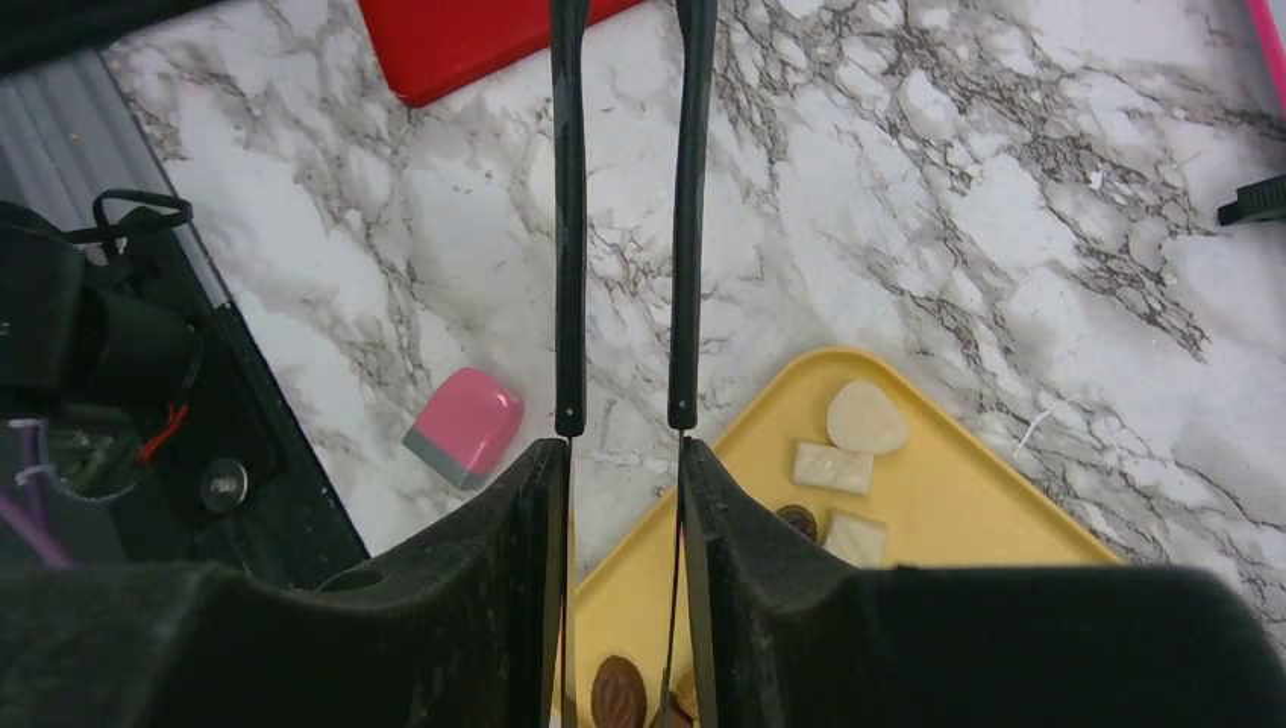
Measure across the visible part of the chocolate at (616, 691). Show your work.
Real size ~ 2.4 cm
Opposite edges: (592, 691), (645, 691)
Size in pixels = 645 - 592 = 53 px
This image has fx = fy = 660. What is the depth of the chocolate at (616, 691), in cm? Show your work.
Depth = focal length * real size / size in pixels = 660 * 2.4 / 53 = 29.9 cm
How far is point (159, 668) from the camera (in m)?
0.03
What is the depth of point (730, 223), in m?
0.33
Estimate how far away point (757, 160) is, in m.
0.34
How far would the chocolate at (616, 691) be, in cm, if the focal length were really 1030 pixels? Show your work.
Depth = focal length * real size / size in pixels = 1030 * 2.4 / 53 = 46.6 cm
